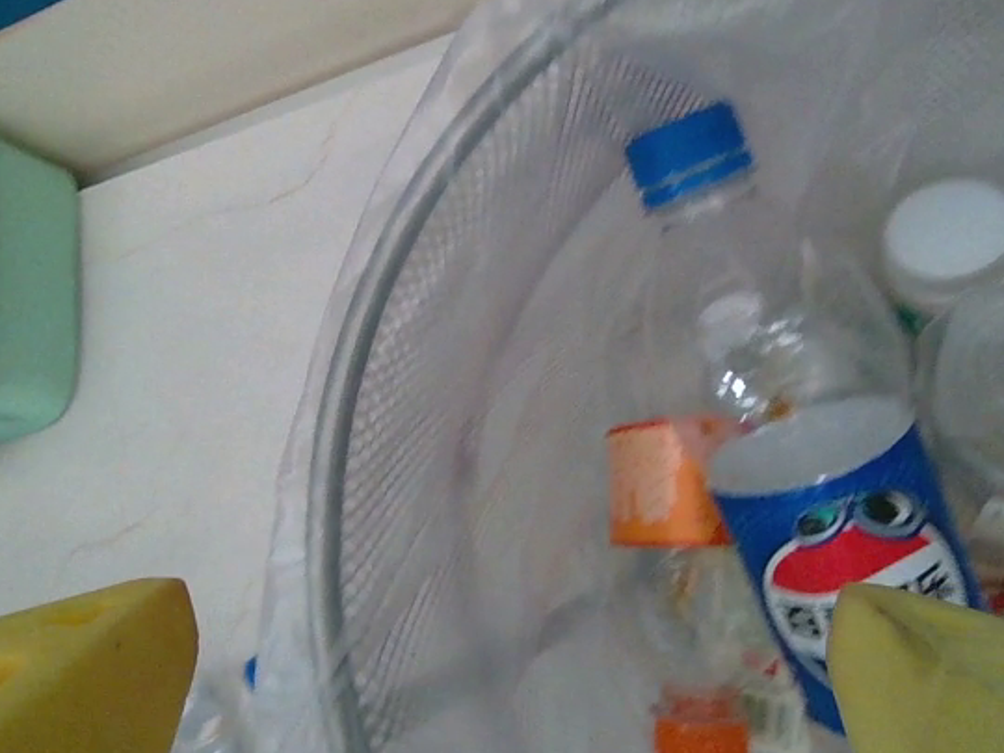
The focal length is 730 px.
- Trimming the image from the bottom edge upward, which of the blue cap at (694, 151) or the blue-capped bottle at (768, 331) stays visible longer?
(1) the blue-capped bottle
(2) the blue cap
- (2) the blue cap
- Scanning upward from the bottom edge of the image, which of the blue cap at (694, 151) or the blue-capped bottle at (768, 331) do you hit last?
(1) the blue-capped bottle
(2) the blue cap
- (2) the blue cap
